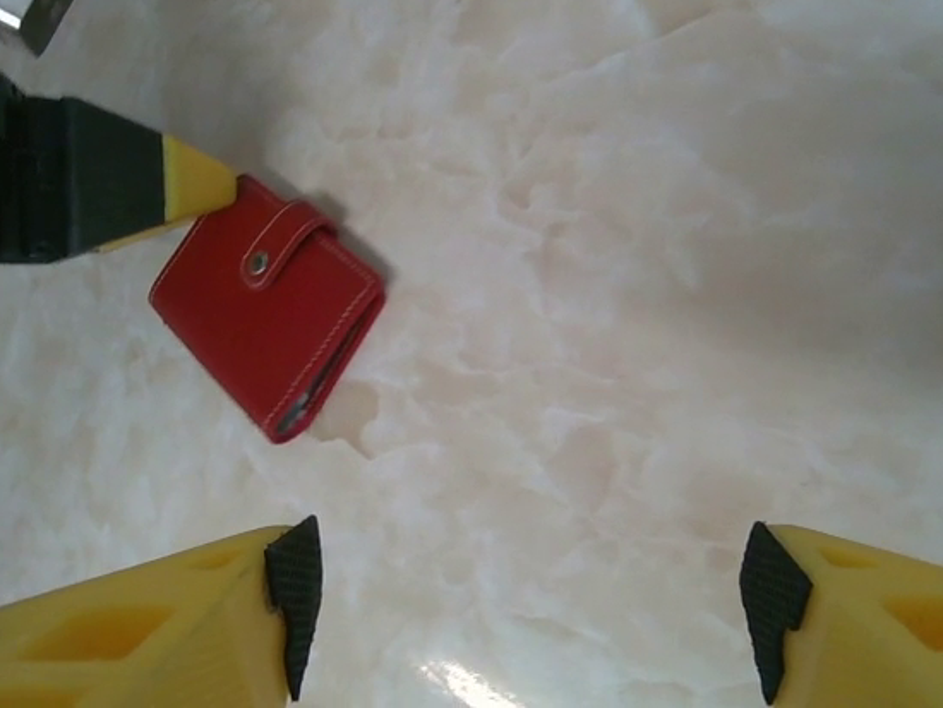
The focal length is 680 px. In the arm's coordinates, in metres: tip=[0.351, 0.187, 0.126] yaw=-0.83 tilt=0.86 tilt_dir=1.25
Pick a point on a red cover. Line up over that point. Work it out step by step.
Red cover: at (268, 300)
Spot straight below the gripper: (727, 525)
Gap right in the picture ≈ -0.172 m
Gap up in the picture ≈ 0.086 m
Picture right, in the arm's axes = (cos(yaw), sin(yaw)) = (cos(-0.83), sin(-0.83)) = (0.675, -0.738)
Picture up, in the arm's axes = (-sin(yaw), cos(yaw)) = (0.738, 0.675)
Move = gap right × picture right + gap up × picture up = -0.172 × (0.675, -0.738) + 0.086 × (0.738, 0.675) = (-0.053, 0.185) m
Goal = tip + move = (0.351, 0.187) + (-0.053, 0.185) = (0.298, 0.372) m
Length of the move = √((-0.053)² + 0.185²) = 0.192 m
Lined up before the move (within 0.02 m)? 0.192 ≥ 0.02, so no
